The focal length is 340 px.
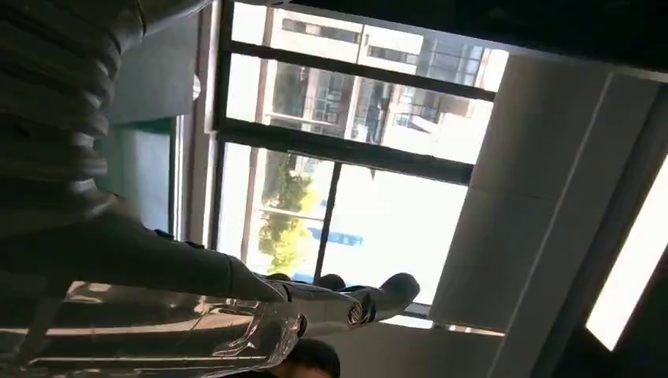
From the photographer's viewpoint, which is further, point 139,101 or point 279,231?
point 279,231

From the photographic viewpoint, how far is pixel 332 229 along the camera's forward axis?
294.8 cm

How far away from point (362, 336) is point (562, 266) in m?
1.772

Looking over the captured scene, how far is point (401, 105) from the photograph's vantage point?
8.684 feet

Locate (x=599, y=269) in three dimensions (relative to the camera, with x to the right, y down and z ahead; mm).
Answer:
(2050, 604, 2608)

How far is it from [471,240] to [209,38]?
95.28 inches

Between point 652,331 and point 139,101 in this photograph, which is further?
point 652,331

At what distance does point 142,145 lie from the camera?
652mm

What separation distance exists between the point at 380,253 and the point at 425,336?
851 millimetres

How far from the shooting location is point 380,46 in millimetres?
2518

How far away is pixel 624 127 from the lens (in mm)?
2396

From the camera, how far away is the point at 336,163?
276.2 centimetres

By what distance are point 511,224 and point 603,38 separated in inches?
104.24

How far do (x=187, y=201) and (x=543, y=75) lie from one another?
271.1 cm

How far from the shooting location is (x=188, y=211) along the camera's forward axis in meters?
2.602

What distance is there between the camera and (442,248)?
2.941 meters

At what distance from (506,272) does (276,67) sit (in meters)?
2.475

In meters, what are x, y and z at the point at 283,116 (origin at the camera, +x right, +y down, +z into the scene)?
(-0.410, -0.595, 2.712)

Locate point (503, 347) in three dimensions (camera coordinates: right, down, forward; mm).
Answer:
(1509, 1395, 3019)

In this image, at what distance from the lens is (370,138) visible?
2738 mm

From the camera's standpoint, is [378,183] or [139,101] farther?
[378,183]
